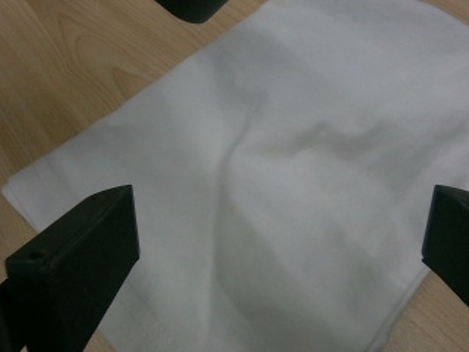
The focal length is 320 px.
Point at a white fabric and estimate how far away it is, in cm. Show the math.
Position in the image: (351, 103)
Endpoints: (210, 45), (395, 316)
Size in the image = sqrt((395 - 210)**2 + (316 - 45)**2) = 328 px
Physical size ~ 16.3 cm
Distance = focal length * physical size / size in the image = 320 * 16.3 / 328 = 15.9 cm
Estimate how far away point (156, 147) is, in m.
0.164
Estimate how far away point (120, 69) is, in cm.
20.1
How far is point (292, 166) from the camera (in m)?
0.149
